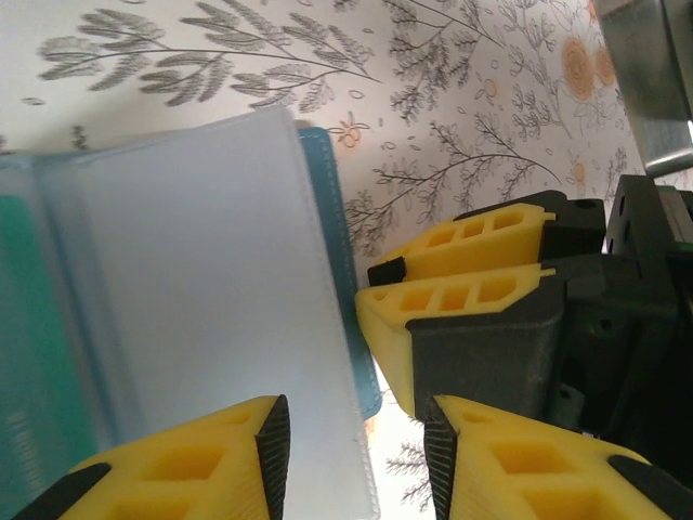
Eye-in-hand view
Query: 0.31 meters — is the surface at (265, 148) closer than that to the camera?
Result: Yes.
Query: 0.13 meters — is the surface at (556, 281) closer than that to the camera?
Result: Yes.
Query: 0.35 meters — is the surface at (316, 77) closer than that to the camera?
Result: Yes.
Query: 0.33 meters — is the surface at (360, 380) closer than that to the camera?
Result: Yes.
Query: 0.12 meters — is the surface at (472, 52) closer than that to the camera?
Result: No.
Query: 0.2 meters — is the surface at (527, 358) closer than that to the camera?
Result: Yes.
